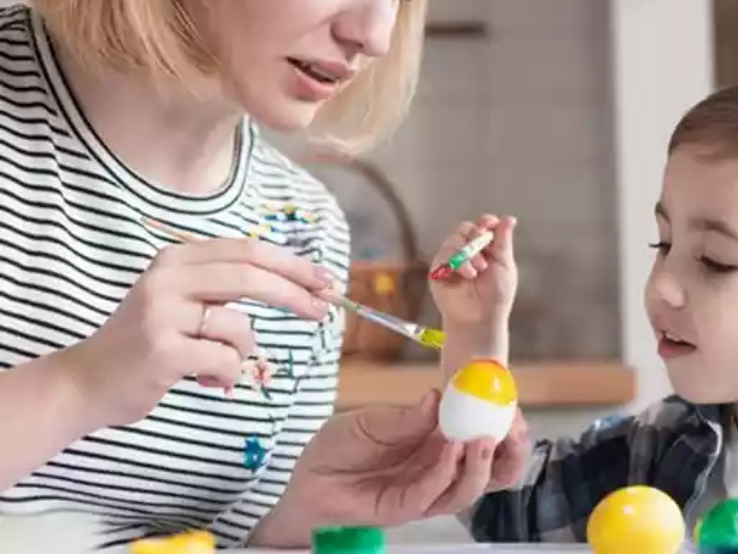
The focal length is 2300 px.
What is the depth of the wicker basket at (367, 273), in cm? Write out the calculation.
Opposite edges: (351, 157), (396, 361)
True size ~ 26.3 cm
Size in the image = sqrt((396 - 351)**2 + (361 - 157)**2) = 209 px
Distance = focal length * true size / size in the image = 2300 * 26.3 / 209 = 289.4 cm
